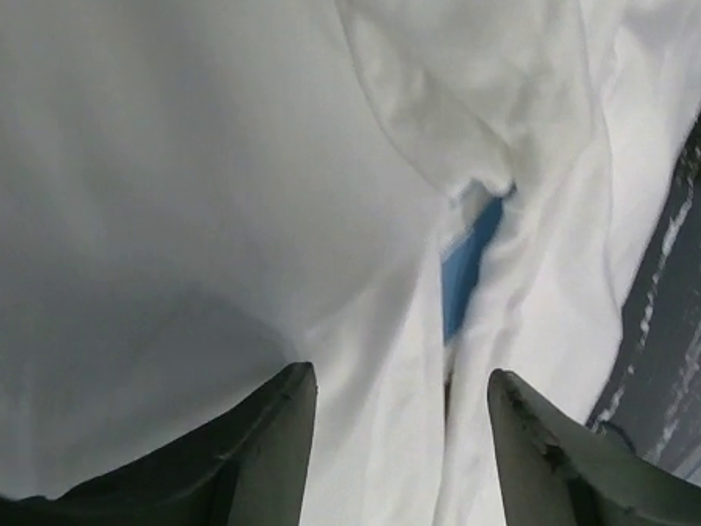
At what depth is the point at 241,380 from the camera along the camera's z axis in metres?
0.143

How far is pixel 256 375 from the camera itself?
14.5cm

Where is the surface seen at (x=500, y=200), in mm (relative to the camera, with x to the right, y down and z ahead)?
(41, -17, 165)

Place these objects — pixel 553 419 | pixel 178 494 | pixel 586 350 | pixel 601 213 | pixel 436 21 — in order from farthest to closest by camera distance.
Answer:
1. pixel 586 350
2. pixel 601 213
3. pixel 436 21
4. pixel 553 419
5. pixel 178 494

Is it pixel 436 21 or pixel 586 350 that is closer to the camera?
pixel 436 21

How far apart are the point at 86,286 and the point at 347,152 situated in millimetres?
58

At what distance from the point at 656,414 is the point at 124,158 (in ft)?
1.463

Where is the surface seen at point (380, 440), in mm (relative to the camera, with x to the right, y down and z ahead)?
(9, 55, 186)

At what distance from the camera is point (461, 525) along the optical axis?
24.8 cm

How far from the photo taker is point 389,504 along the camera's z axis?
0.208m

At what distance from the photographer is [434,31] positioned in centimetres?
12.5

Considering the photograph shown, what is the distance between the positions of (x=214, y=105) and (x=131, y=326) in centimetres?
4.5

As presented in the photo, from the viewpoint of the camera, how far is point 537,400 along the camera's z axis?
0.111m

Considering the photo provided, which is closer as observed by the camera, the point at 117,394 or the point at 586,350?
the point at 117,394

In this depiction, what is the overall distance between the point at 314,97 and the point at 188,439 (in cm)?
6.8

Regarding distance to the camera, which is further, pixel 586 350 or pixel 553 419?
pixel 586 350

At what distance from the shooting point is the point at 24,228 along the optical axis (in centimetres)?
10.2

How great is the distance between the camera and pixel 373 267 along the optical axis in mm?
149

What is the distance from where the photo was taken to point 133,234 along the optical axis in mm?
113

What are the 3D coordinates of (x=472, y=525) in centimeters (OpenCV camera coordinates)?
(5.4, 11.6, 25.8)

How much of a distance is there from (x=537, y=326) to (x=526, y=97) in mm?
91

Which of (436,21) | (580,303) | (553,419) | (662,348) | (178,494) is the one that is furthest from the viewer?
(662,348)
